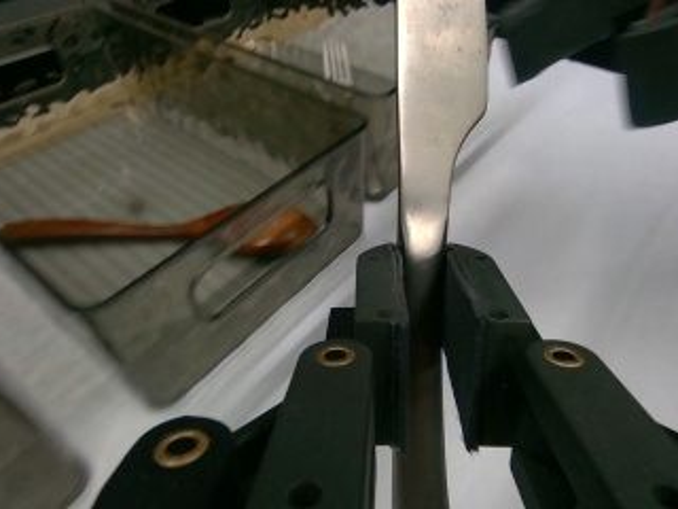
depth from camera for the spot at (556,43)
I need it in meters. 0.148 m
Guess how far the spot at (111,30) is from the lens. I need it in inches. 14.1 in
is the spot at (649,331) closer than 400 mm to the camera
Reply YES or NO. YES
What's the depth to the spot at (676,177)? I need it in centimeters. 31.3 cm
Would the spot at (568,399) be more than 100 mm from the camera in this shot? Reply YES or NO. NO
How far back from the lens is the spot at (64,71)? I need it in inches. 14.0 in
